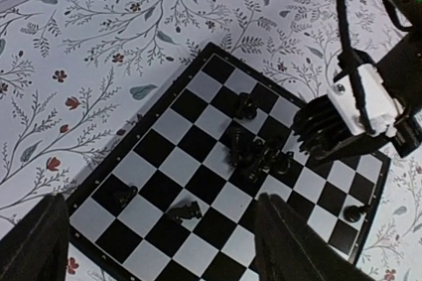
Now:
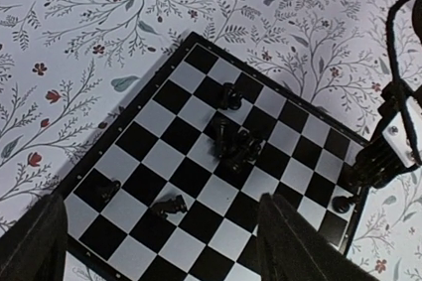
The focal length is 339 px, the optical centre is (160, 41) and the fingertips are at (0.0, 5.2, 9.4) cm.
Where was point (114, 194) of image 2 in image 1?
[130, 199]
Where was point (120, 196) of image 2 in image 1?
[137, 201]
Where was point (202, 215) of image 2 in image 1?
[216, 222]
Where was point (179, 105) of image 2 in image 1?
[196, 114]
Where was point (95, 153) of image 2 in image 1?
[113, 159]
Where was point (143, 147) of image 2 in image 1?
[160, 154]
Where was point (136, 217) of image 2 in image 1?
[152, 222]
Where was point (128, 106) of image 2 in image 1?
[146, 114]
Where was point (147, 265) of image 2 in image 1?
[161, 269]
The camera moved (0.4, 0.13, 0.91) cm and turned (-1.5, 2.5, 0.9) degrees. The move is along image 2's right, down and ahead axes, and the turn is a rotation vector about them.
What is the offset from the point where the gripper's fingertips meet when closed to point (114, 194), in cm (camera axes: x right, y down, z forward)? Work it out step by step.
Same point in image 1: (130, 199)
Lens distortion: too large to triangulate
Depth ≈ 28.6 cm
Right of the camera ≈ -4.3 cm
Down from the camera ≈ 14.0 cm
Offset = (right, down, depth) - fingertips = (-4.3, 14.0, 28.6) - (0.0, 5.2, 9.4) = (-4.3, 8.8, 19.2) cm
Between the fingers? no
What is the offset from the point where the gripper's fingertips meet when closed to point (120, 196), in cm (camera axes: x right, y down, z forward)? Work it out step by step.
Same point in image 1: (137, 201)
Lens distortion: too large to triangulate
Depth ≈ 28.6 cm
Right of the camera ≈ -3.7 cm
Down from the camera ≈ 14.1 cm
Offset = (right, down, depth) - fingertips = (-3.7, 14.1, 28.6) - (0.0, 5.2, 9.4) = (-3.7, 8.9, 19.2) cm
Between the fingers? no
